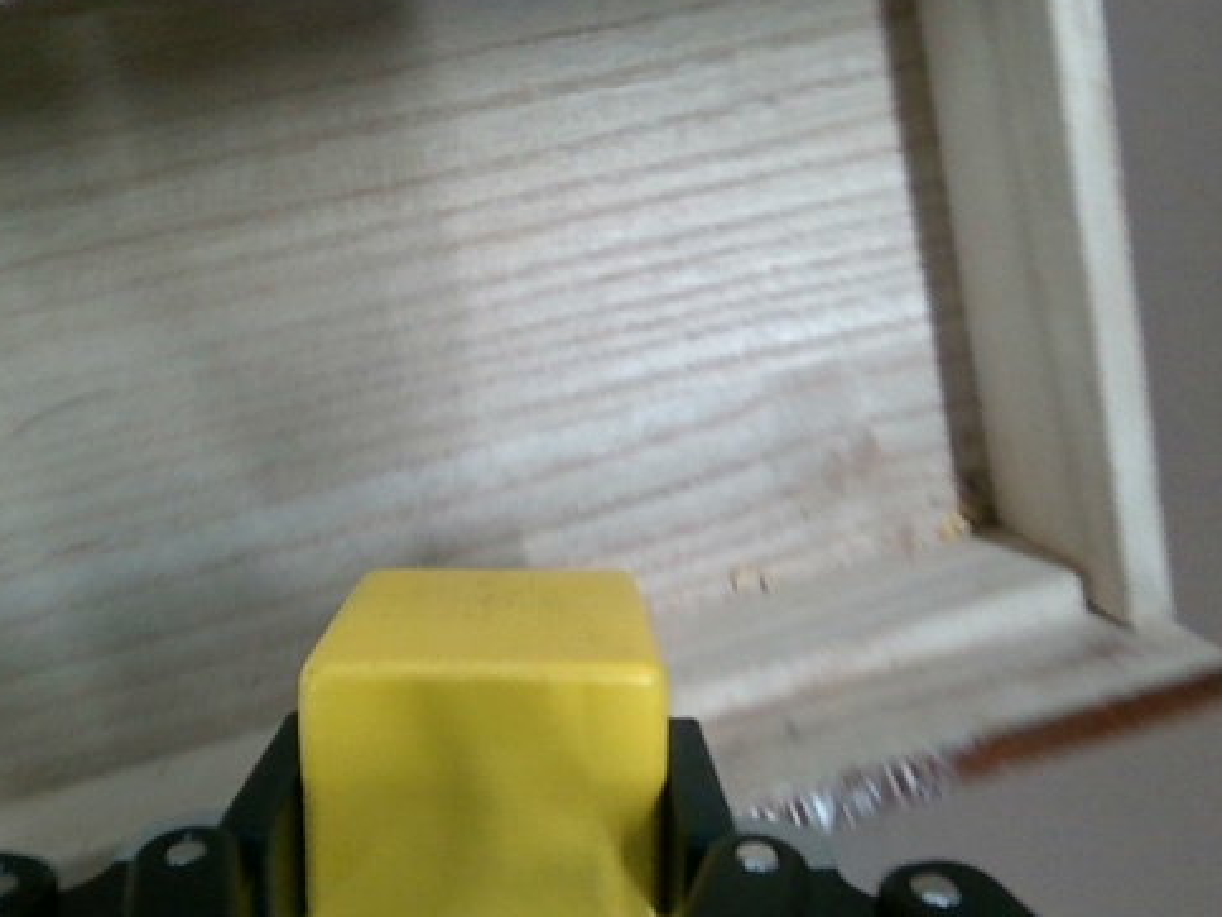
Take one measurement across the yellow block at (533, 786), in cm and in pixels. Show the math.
Actual span ≈ 4.8 cm
Endpoints: (306, 786), (662, 786)
Apparent span = 662 − 306 = 356 px
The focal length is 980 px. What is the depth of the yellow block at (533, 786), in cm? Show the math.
Distance = focal length × actual span ÷ apparent span = 980 × 4.8 ÷ 356 = 13.2 cm
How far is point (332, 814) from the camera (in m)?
0.13
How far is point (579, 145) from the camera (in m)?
0.23
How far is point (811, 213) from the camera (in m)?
0.23
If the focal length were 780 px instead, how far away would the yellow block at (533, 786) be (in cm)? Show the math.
Distance = focal length × actual span ÷ apparent span = 780 × 4.8 ÷ 356 = 10.5 cm
